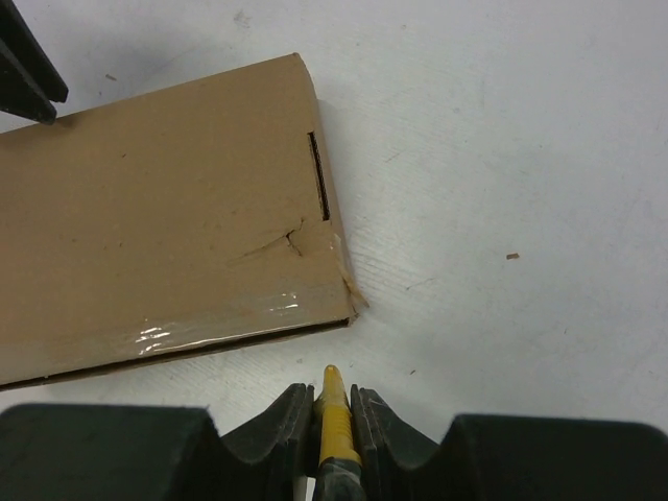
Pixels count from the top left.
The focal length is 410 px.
Give a pixel on the box, and its distance along the optical axis in inches.

x=157, y=209, 10.2 inches

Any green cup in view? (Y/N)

N

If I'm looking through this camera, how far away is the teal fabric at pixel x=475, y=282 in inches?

I don't see a teal fabric.

